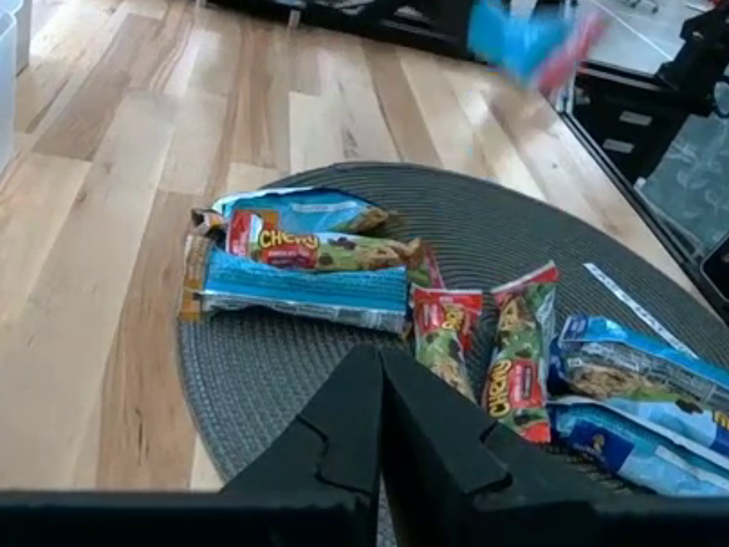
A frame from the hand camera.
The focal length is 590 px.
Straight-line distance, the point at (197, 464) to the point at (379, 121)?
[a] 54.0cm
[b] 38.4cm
[b]
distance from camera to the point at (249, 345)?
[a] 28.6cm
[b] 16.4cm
[a]
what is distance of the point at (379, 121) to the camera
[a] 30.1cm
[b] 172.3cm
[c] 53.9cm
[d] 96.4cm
[c]
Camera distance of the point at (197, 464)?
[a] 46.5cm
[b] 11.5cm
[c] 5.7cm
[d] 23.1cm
[d]
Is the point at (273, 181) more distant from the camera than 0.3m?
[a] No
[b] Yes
[b]
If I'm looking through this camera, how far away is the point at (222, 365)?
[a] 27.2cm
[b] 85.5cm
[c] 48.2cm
[a]
